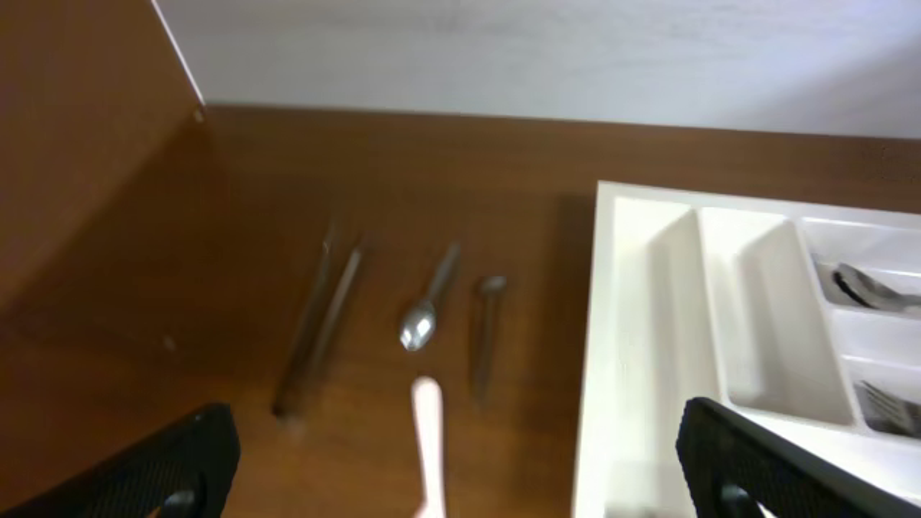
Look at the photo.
If a detector's box slid from the fork at (897, 410) onto the spoon at (418, 330) by mistake, did it slide right or left?
Answer:
Left
To help someone find the fork at (897, 410), should I tell them to look left of the spoon at (418, 330) in the image?
Answer:
No
